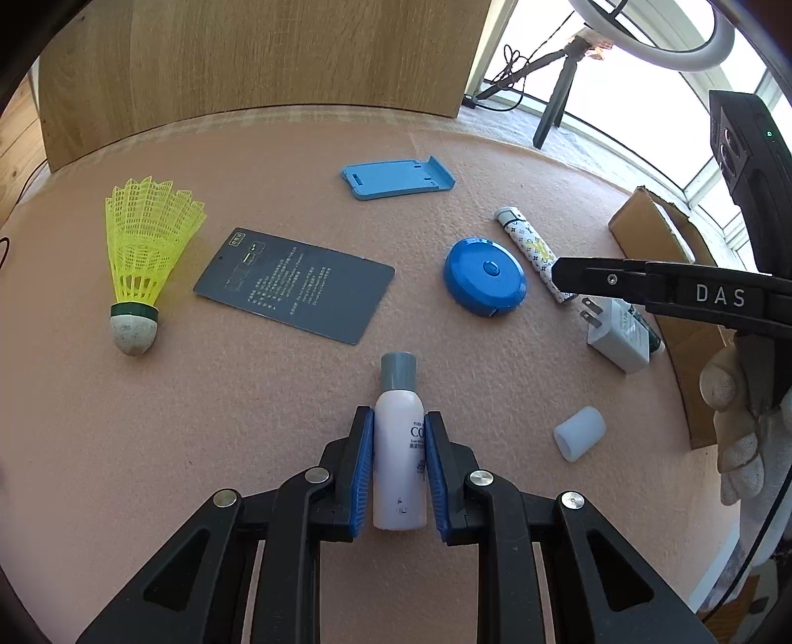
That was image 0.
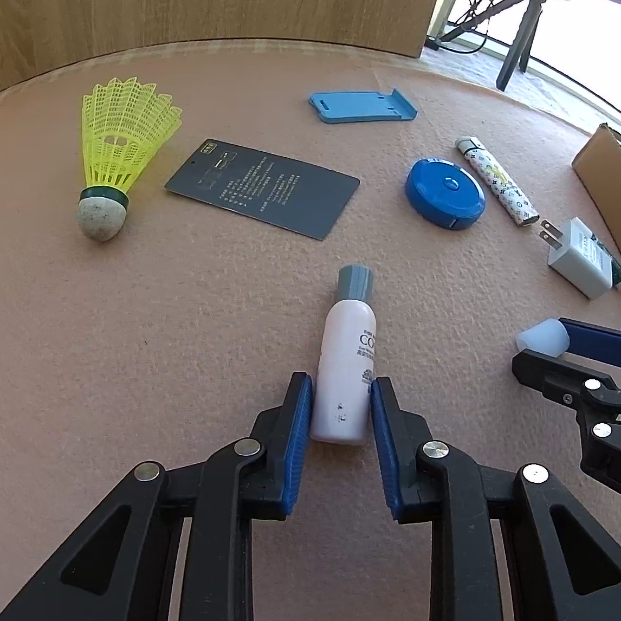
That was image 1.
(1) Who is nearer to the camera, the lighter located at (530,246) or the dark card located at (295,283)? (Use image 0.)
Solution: The dark card.
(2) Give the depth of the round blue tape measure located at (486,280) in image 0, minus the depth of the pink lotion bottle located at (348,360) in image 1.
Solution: 3.9 cm.
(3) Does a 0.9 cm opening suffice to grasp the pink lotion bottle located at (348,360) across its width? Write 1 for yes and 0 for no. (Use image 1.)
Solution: 0
